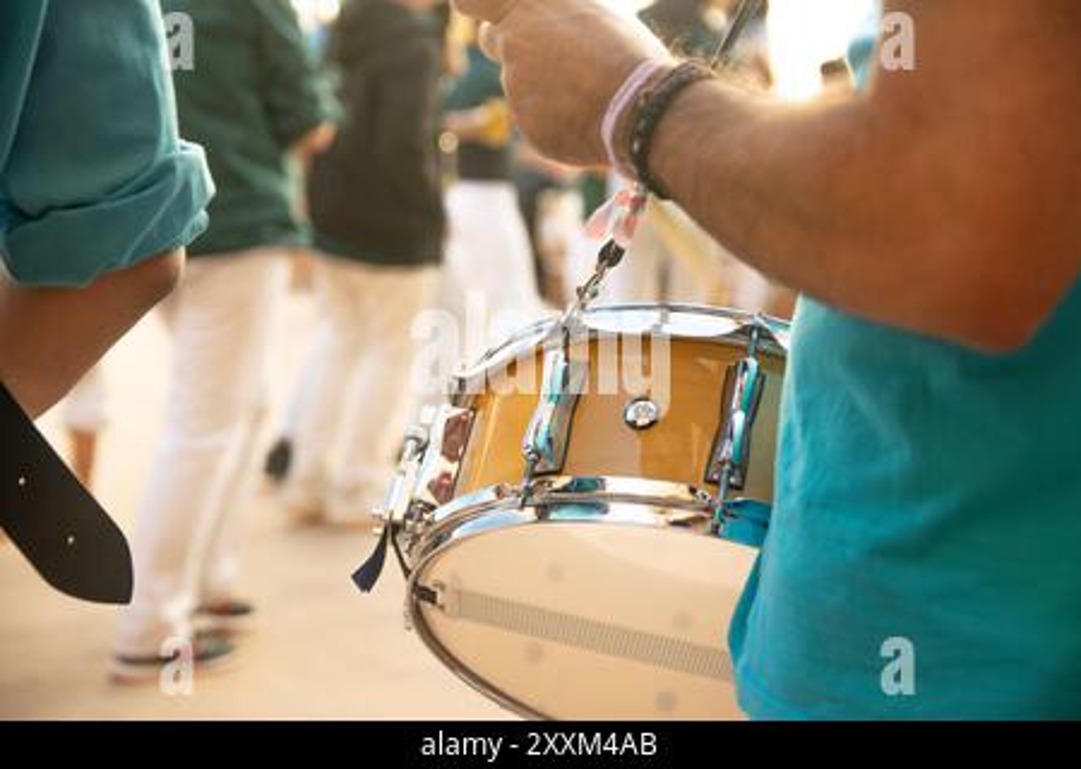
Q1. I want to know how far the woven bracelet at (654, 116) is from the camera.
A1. Looks like 1.40 m.

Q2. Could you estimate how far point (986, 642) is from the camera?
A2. Close to 1.40 m.

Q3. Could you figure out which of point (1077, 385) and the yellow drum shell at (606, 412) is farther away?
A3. The yellow drum shell at (606, 412).

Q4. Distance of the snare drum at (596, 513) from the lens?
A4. Maybe 1.64 m.

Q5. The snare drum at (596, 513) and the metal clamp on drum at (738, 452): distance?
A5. About 0.11 m apart.

